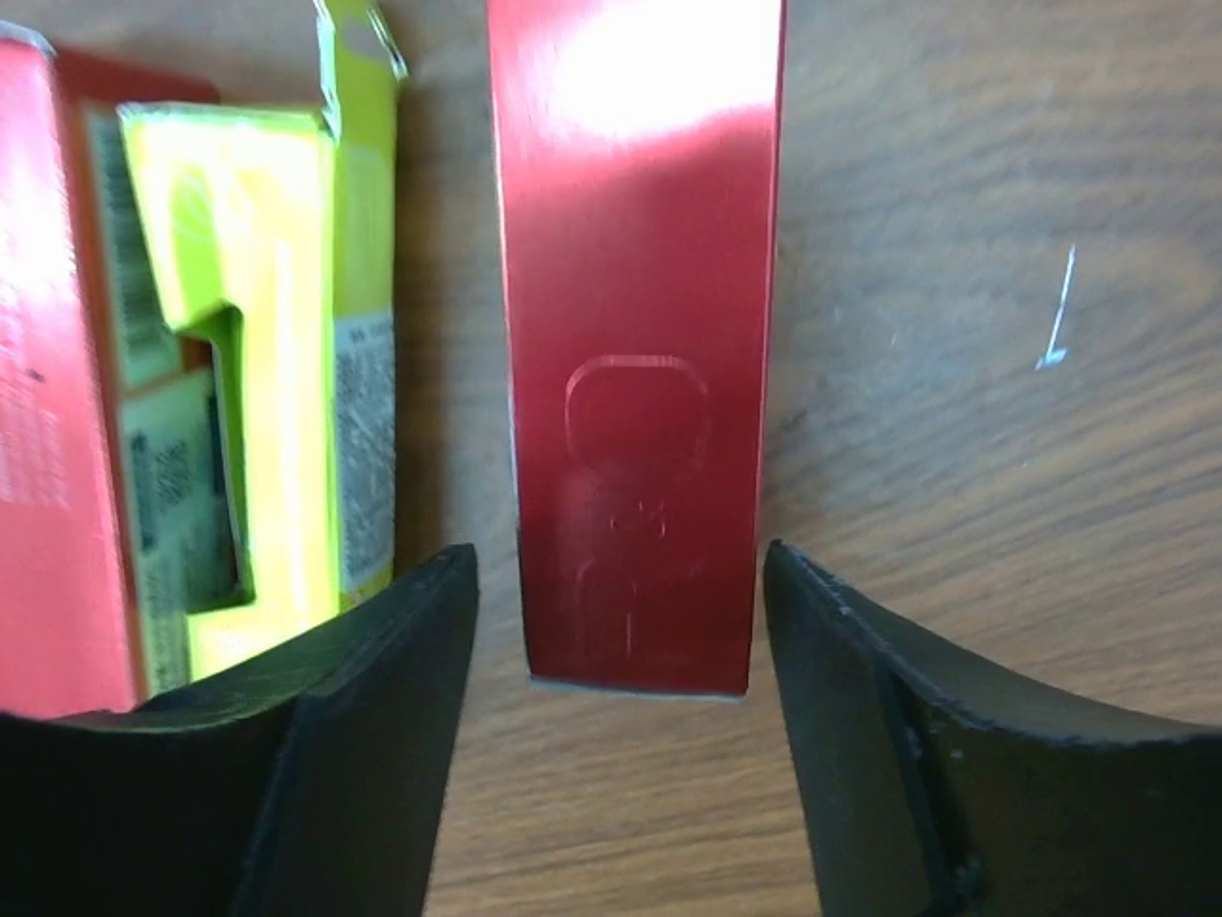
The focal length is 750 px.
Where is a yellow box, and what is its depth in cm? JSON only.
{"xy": [264, 201], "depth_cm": 12.2}
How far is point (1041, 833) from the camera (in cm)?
5.6
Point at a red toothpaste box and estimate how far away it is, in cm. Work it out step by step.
Position in the image: (634, 106)
Opposite edges: (510, 347), (766, 347)
Apparent size = 766 - 510 = 256 px
True size ≈ 3.7 cm
Distance from the camera = focal length × true size / apparent size = 750 × 3.7 / 256 = 10.8 cm
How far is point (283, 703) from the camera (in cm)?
7.2
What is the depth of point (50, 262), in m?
0.116
